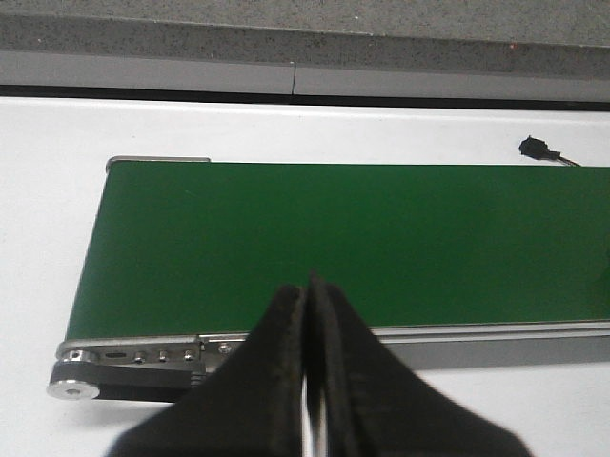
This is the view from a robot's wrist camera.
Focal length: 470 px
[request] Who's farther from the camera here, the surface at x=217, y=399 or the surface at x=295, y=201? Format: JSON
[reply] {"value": "surface at x=295, y=201"}
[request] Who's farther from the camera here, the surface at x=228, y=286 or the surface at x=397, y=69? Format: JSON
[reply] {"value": "surface at x=397, y=69"}
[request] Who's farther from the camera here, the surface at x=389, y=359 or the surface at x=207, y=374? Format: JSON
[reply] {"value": "surface at x=207, y=374"}
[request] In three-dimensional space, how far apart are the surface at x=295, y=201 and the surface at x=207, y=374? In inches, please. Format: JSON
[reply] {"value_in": 5.6}
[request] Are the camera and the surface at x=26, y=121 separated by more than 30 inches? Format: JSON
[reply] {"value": false}
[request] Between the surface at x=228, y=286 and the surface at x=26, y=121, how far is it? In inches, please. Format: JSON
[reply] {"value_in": 12.8}
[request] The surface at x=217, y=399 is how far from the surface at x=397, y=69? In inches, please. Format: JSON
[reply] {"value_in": 20.2}
